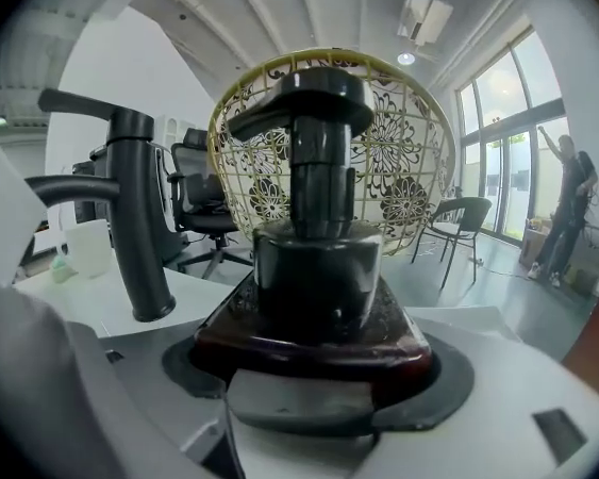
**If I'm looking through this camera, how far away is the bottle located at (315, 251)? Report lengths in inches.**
It's roughly 2.8 in from the lens.

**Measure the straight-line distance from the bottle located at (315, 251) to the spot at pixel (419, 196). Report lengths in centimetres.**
I'd say 22.9 cm.

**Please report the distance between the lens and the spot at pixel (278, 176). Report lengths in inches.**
I'd say 8.6 in.

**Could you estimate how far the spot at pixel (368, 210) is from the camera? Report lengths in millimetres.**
About 219 mm from the camera.

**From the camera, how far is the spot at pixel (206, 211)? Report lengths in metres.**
It's 1.027 m away.

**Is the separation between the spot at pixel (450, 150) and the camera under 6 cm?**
no

